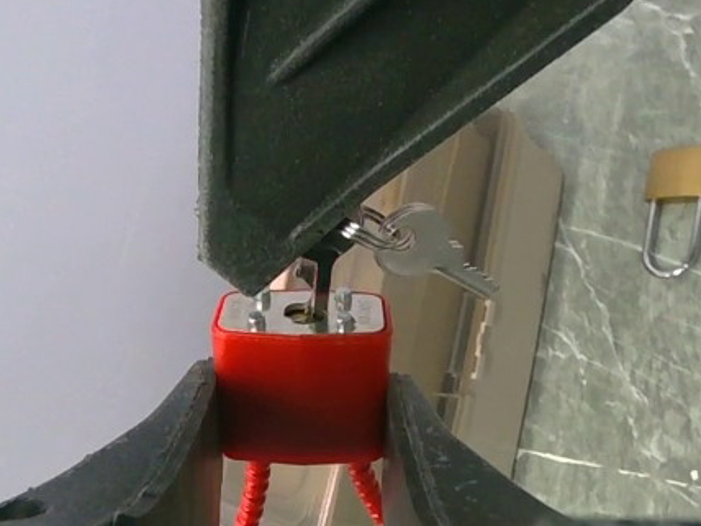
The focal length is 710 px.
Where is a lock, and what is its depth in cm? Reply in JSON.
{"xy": [300, 367], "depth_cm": 13.0}
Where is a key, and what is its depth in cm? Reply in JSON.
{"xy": [415, 225], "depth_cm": 13.9}
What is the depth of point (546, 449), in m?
0.63
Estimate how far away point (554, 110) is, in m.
0.74
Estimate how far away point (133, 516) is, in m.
0.07
